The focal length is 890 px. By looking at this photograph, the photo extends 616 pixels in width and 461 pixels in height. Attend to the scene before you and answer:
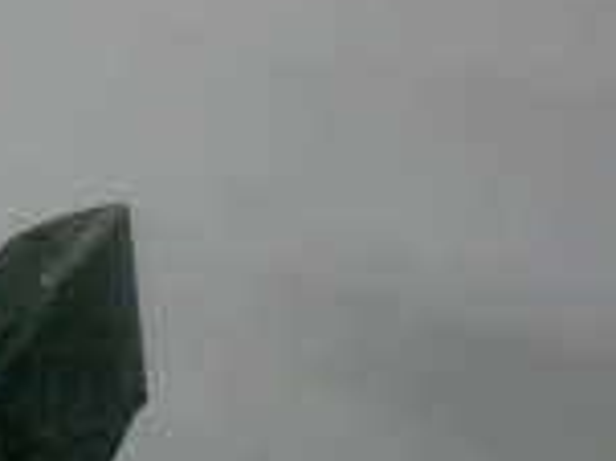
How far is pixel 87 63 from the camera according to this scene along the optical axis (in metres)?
0.175

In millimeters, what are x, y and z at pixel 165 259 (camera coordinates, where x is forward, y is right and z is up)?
(149, -23, -5)

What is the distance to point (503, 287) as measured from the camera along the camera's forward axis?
0.129m

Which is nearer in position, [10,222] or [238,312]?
[238,312]

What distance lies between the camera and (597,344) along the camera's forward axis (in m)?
0.121

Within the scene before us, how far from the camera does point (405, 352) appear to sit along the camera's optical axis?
0.424ft

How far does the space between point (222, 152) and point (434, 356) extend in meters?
0.053

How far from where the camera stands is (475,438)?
0.395 feet

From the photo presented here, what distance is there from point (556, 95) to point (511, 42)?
14mm

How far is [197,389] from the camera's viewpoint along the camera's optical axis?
5.38 inches

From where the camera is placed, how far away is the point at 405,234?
0.452 feet

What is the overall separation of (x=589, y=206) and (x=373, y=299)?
36 mm

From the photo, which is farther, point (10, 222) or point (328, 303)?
point (10, 222)

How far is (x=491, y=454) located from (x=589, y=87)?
0.061m

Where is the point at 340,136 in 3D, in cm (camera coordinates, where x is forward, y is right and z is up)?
(15.0, 0.6, 1.6)

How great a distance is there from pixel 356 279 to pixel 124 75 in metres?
0.065

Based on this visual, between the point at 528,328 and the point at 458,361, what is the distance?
0.036 ft

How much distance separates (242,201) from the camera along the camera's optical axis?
0.490ft

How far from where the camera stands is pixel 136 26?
17.6 centimetres

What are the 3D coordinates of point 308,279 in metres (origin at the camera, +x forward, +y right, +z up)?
(0.139, 0.000, -0.008)
